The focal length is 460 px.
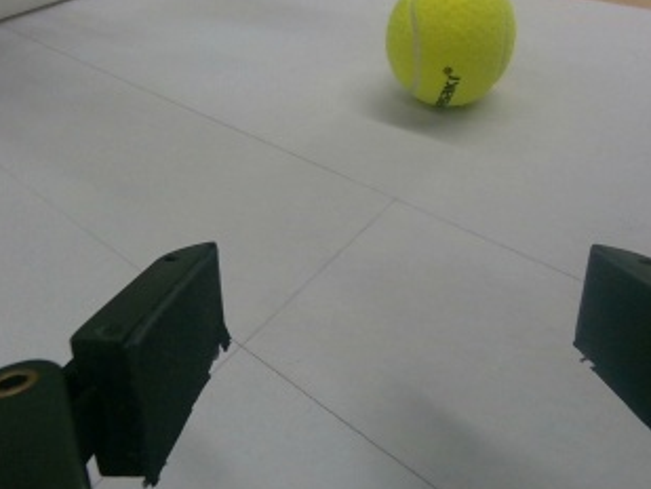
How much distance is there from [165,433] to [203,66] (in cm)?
28.3

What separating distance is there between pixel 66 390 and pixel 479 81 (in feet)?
0.716

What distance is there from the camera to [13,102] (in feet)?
0.950

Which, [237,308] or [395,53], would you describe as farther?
[395,53]

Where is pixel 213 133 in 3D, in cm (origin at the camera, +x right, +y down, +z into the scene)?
(-5.9, -5.9, 25.0)

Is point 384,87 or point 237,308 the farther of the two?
point 384,87

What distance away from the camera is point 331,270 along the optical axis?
175 mm

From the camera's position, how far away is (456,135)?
0.232m

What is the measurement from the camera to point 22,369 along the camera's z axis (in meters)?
0.068

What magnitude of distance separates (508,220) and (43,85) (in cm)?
29.7

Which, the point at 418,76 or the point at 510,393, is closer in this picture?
the point at 510,393

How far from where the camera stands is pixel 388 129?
0.790 feet

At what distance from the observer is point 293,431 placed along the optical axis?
133 millimetres

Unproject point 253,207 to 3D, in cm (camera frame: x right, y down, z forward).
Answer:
(-3.1, -1.6, 20.5)

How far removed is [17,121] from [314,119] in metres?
0.171

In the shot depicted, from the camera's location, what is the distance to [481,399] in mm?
135

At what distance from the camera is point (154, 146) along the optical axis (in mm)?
245

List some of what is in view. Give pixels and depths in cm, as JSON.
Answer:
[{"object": "ball", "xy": [451, 47], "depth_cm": 21.0}]
